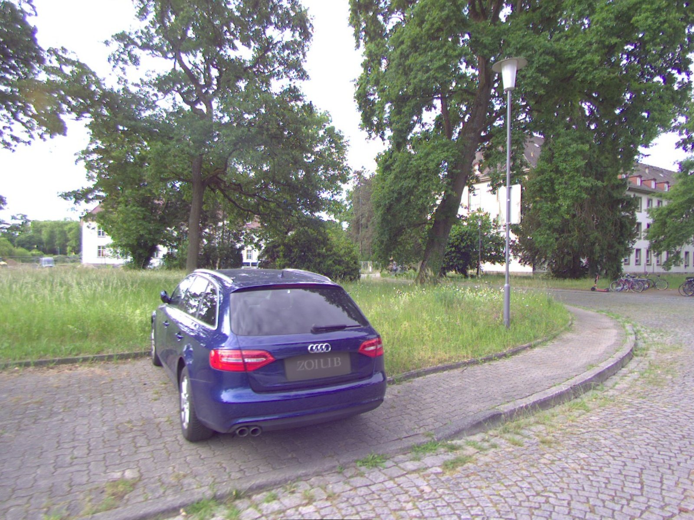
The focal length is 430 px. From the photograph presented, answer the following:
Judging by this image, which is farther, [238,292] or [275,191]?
[275,191]

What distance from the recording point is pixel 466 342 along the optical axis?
23.6 feet

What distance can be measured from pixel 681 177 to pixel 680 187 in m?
0.90

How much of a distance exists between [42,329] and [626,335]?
1115 centimetres

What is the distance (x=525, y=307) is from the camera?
10271mm

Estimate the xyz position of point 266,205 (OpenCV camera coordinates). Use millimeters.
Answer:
(-5259, -3384, 27489)

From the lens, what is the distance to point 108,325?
701cm

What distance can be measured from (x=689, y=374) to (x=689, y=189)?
44.2m

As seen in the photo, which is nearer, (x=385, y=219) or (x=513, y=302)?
(x=513, y=302)

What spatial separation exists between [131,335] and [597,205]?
116 feet

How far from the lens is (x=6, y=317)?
251 inches

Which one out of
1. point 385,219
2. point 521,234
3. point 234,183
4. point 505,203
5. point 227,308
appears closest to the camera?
point 227,308

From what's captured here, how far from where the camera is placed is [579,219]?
34236 millimetres

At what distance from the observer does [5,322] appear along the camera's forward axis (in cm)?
629

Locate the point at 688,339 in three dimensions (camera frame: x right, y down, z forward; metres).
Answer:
(7.25, 1.61, 9.39)

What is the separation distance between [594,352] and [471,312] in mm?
2210

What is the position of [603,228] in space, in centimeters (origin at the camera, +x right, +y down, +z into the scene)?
(1970, -236, 3379)

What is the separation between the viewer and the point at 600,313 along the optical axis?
13763 millimetres

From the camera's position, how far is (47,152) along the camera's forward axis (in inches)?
737

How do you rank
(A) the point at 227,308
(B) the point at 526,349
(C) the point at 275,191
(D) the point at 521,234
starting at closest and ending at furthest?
(A) the point at 227,308 → (B) the point at 526,349 → (C) the point at 275,191 → (D) the point at 521,234

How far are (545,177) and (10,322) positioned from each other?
57.6 ft

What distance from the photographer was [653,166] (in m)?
77.7

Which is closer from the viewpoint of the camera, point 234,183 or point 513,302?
point 513,302
